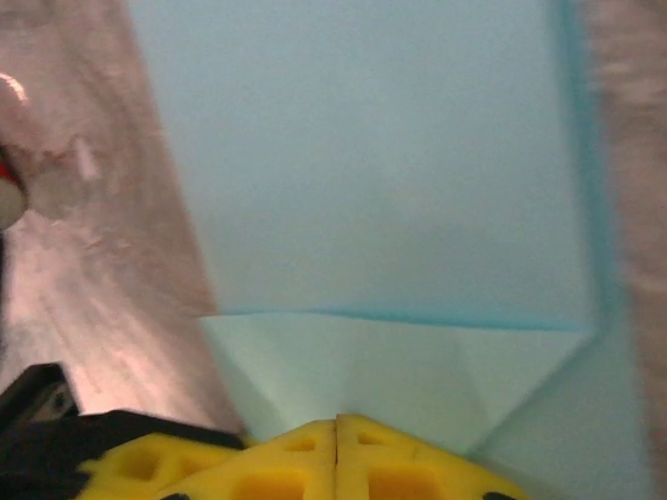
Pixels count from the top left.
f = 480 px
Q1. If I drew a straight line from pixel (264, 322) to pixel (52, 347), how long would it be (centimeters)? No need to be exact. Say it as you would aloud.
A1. thirty-five centimetres

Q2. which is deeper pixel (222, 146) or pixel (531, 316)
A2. pixel (222, 146)

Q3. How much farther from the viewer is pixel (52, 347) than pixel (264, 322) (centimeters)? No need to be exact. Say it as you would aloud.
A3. twenty-seven centimetres

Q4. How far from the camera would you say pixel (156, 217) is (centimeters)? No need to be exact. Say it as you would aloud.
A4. fifteen centimetres

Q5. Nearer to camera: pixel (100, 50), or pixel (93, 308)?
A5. pixel (100, 50)

